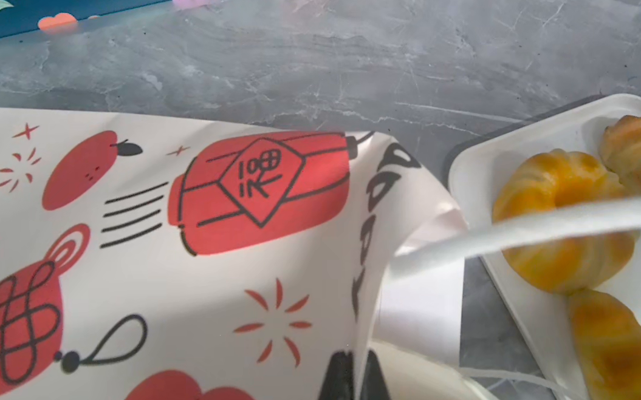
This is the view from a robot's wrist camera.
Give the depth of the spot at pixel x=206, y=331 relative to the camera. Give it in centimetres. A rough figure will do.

Roughly 16 centimetres from the viewpoint.

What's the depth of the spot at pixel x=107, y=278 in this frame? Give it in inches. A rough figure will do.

7 inches from the camera.

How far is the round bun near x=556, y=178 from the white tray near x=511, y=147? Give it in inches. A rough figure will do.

I'd say 3 inches.

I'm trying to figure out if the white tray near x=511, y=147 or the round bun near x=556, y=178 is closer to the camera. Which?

The round bun sits closer.

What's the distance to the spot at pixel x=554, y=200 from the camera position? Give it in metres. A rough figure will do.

It's roughly 0.26 metres from the lens.

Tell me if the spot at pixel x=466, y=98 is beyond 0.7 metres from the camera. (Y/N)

N

